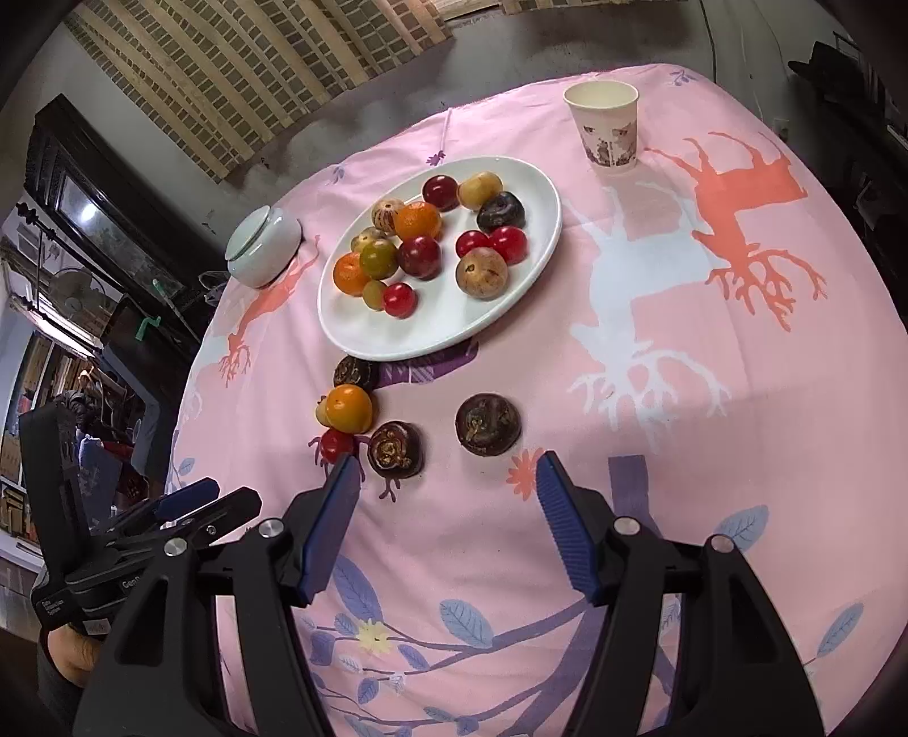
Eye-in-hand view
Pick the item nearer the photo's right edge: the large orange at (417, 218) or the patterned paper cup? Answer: the patterned paper cup
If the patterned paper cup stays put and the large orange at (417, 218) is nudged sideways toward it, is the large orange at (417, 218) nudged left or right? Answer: right
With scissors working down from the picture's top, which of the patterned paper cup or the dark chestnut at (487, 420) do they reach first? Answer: the patterned paper cup
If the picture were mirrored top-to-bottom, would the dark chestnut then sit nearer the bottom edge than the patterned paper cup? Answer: no
